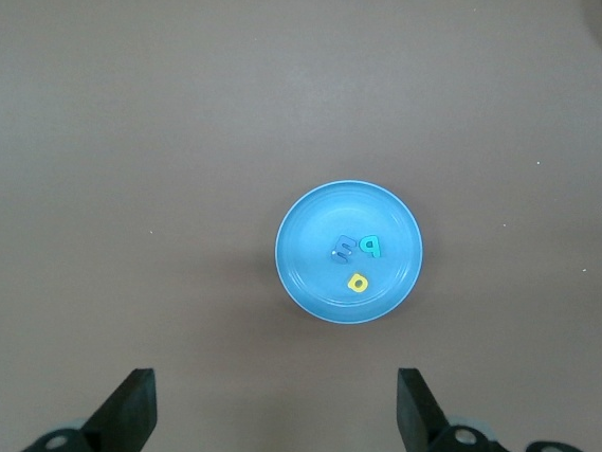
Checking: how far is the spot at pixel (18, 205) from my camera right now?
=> ~591 millimetres.
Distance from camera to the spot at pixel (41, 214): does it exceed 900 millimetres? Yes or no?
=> No.
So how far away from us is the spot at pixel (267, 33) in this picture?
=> ~537 millimetres.
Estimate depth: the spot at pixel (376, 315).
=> ~561 millimetres.
